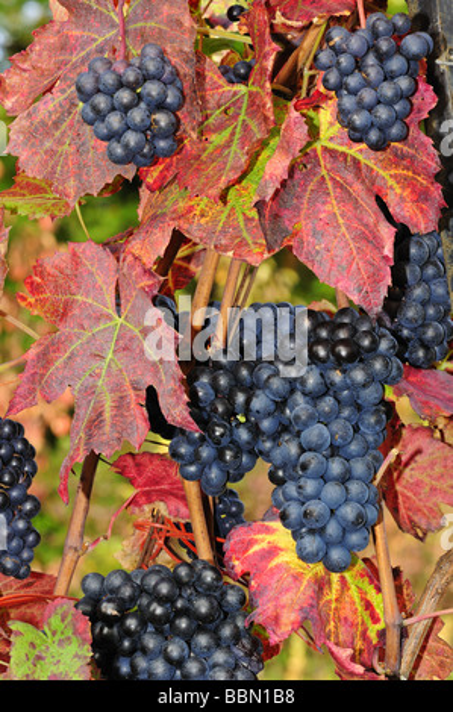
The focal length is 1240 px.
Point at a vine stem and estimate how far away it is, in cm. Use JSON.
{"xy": [194, 485], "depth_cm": 70.9}
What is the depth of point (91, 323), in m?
0.673
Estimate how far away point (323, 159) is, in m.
0.658
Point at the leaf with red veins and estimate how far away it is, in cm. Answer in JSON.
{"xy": [97, 352], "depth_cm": 66.4}
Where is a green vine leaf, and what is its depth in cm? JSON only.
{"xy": [52, 646], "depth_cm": 63.7}
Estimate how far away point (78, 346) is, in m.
0.668
